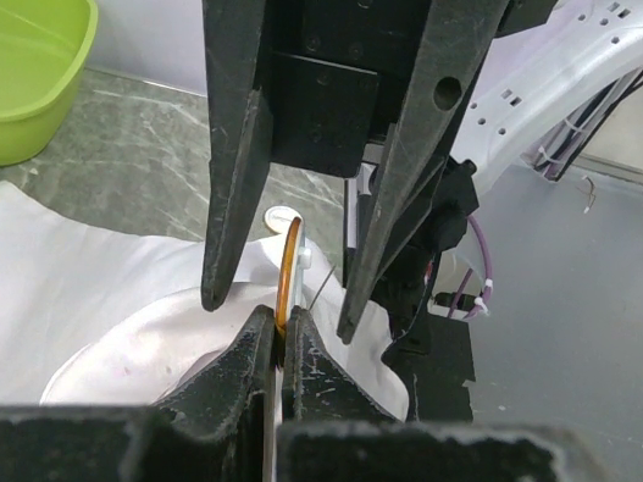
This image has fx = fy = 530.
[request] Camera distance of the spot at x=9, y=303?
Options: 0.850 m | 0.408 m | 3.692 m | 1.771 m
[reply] 0.408 m
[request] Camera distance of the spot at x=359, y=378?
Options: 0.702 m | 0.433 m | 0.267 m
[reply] 0.433 m
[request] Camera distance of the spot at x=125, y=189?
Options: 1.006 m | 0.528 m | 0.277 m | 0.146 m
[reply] 0.528 m
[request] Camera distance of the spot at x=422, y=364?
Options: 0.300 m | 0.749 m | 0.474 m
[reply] 0.474 m
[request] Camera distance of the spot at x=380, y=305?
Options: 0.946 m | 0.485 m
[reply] 0.485 m
